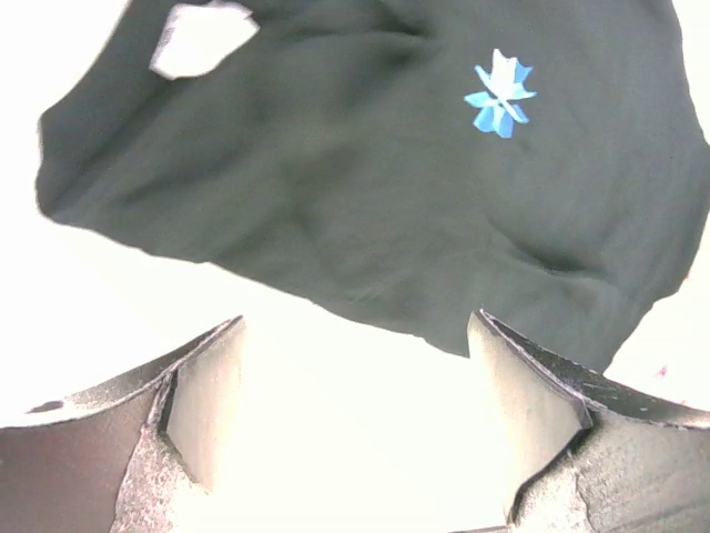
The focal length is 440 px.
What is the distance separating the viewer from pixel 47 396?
0.769ft

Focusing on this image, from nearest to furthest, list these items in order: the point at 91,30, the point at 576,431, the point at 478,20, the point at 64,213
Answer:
the point at 576,431, the point at 91,30, the point at 64,213, the point at 478,20

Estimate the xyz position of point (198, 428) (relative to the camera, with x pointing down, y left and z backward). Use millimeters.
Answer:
(37, 38, -100)

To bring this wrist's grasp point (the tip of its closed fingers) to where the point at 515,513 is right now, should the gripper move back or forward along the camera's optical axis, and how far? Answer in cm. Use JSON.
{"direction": "back", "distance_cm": 4.8}

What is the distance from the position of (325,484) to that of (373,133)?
0.315 meters

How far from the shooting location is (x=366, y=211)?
0.291 meters

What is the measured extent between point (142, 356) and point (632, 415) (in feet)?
0.838

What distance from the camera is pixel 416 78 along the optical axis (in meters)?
0.267

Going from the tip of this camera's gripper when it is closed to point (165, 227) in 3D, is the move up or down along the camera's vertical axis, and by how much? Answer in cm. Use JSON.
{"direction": "up", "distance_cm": 4.0}

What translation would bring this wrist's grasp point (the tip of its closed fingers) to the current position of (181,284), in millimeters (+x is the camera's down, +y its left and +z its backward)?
(-9, 101, -97)

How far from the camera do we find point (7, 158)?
0.599 ft

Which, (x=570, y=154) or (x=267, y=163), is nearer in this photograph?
(x=267, y=163)

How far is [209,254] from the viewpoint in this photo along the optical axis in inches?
9.74

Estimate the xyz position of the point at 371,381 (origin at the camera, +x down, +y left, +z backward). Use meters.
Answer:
(0.096, -0.008, -0.369)

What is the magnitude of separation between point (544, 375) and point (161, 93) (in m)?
0.201

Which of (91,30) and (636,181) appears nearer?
(91,30)

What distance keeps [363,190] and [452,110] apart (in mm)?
82

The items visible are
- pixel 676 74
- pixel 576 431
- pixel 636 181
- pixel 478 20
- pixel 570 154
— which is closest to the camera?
pixel 576 431

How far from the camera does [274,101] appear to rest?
0.229m

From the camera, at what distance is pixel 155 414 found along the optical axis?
0.265 ft

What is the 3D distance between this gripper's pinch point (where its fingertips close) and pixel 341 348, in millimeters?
190

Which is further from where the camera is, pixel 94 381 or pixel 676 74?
pixel 676 74

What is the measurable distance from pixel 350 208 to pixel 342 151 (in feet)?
0.124

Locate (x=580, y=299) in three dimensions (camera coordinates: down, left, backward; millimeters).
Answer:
(36, -253, -499)

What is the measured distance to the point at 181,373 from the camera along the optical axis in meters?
0.093

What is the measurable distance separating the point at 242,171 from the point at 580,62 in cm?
27.6

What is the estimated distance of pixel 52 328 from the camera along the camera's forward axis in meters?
0.221
